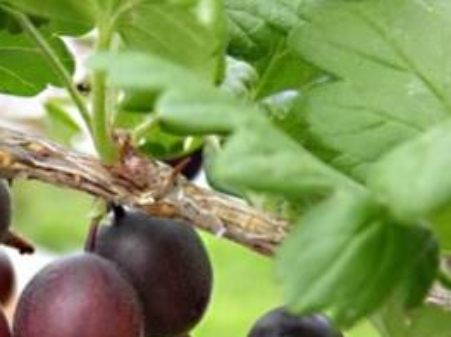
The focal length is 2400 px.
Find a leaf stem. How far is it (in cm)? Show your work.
Position in the image: (102, 105)
Endpoints: (98, 28), (105, 164)
Span in the image = sqrt((105 - 98)**2 + (164 - 28)**2) = 136 px
True span ~ 1.6 cm
Distance from the camera = focal length * true span / span in the image = 2400 * 1.6 / 136 = 28.2 cm
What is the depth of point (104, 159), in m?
0.287
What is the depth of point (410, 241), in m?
0.249
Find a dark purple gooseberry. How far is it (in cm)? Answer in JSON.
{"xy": [76, 332], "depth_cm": 28.2}
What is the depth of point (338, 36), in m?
0.287
